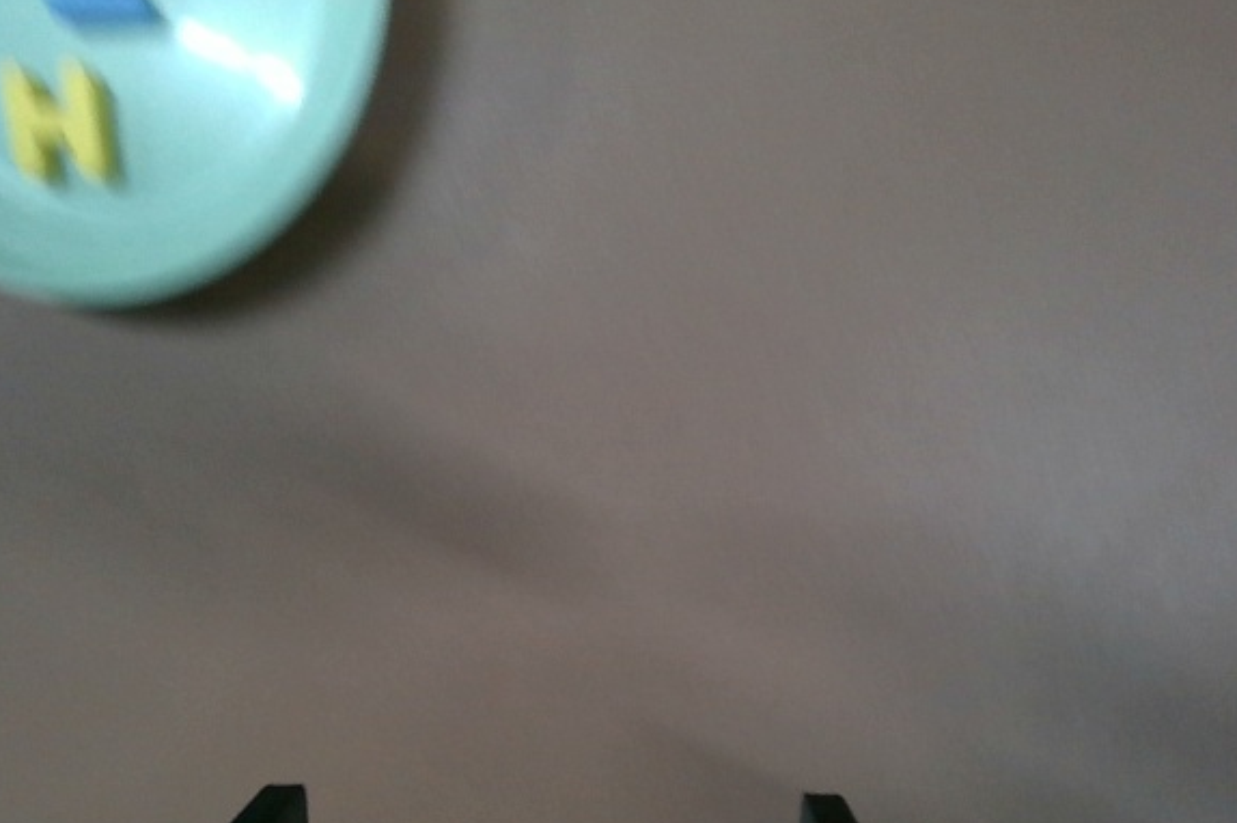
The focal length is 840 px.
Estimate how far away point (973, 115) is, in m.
0.249
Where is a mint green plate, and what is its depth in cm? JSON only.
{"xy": [235, 98], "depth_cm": 25.8}
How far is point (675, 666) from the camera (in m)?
0.290
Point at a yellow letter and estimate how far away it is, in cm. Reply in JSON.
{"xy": [44, 126], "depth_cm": 26.1}
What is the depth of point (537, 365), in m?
0.273
